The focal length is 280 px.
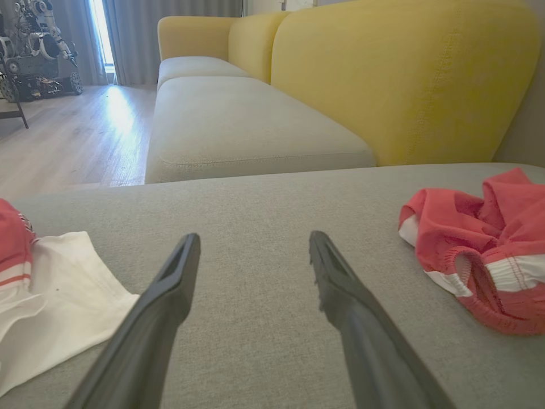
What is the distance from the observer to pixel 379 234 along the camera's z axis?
317 millimetres

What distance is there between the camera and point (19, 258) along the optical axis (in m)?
0.204

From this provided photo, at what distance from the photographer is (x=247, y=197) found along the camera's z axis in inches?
14.86

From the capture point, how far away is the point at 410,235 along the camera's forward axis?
0.291 meters

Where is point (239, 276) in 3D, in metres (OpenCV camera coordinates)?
(-0.030, 0.066, 0.250)

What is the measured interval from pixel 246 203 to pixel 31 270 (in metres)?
0.235

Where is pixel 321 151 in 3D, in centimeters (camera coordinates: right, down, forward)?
(11.5, -12.7, 67.8)

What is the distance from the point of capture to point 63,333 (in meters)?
0.187

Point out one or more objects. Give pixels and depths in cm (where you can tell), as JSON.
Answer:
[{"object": "wooden floor", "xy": [116, 114], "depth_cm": 211.7}, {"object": "window", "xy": [105, 40]}]

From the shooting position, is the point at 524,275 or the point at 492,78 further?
the point at 492,78

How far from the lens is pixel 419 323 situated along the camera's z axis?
0.224 metres

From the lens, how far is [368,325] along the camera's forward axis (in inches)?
2.64

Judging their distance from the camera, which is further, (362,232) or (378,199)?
(378,199)

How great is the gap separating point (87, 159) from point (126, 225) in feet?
4.380

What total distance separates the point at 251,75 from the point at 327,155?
1285 mm

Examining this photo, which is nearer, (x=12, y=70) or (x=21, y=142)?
(x=21, y=142)

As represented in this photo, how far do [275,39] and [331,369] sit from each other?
5.329 feet

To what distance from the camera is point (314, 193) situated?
0.396 metres
